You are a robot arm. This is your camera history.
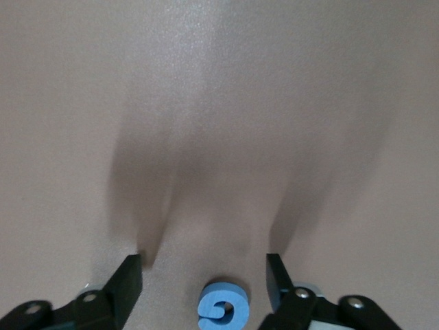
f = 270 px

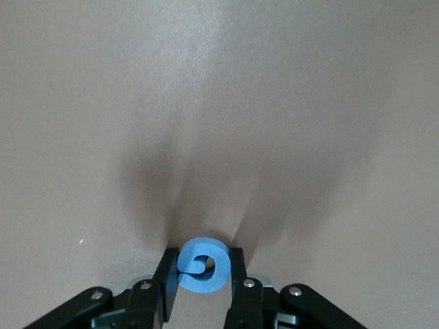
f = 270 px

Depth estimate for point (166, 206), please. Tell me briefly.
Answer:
Estimated at 0.152 metres.
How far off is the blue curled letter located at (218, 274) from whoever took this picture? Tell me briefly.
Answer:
It's about 0.145 metres away.
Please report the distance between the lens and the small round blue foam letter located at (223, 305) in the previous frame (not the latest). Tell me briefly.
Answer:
Roughly 0.162 metres from the viewpoint.
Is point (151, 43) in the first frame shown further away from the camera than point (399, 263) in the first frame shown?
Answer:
no
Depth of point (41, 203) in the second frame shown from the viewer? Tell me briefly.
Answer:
It's roughly 0.150 metres from the lens.
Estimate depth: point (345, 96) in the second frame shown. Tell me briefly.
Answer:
Roughly 0.146 metres from the viewpoint.
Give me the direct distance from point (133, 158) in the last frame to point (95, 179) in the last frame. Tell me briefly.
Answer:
Roughly 0.025 metres.
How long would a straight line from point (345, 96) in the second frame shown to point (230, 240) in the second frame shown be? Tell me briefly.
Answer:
About 0.105 metres, straight-line.
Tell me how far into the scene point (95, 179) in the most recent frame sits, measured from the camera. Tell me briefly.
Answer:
I'd say 0.148 metres.
